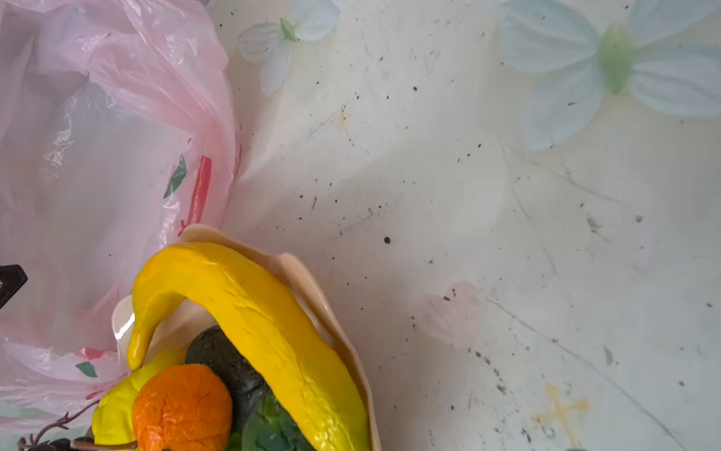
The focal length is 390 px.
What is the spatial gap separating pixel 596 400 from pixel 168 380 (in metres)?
0.204

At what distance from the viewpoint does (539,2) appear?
0.687 feet

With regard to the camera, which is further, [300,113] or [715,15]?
[300,113]

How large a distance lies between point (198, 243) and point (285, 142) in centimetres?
12.0

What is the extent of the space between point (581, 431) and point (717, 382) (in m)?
0.053

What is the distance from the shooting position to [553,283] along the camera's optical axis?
18.0 centimetres

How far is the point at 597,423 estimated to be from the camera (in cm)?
16.0

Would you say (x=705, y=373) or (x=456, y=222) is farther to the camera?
(x=456, y=222)

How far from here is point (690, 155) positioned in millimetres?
160

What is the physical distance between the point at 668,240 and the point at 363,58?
206 millimetres

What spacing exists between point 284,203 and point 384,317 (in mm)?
118

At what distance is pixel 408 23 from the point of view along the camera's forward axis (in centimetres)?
25.7

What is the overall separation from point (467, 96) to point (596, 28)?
66 millimetres

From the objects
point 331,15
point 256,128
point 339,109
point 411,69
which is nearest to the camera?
point 411,69

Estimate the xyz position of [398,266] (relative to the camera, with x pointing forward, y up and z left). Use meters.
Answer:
(0.231, -0.024, -0.022)

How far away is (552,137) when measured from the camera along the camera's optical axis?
193mm

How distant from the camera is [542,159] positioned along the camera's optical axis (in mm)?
194

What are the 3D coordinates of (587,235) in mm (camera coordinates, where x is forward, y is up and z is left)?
(176, -5, -104)

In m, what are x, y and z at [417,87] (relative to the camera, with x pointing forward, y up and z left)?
(0.245, 0.078, -0.036)

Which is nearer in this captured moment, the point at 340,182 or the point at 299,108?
the point at 340,182

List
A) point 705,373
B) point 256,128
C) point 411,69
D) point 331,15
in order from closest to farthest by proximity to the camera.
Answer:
1. point 705,373
2. point 411,69
3. point 331,15
4. point 256,128

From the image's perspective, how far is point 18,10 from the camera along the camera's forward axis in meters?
0.313

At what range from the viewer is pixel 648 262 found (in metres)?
0.161
